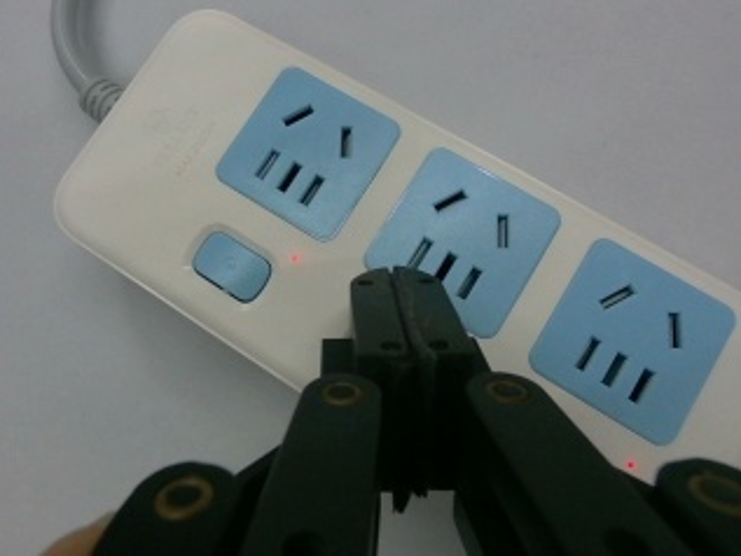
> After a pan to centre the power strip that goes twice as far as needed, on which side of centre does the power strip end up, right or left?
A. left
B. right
B
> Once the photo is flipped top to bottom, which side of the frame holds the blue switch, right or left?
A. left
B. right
A
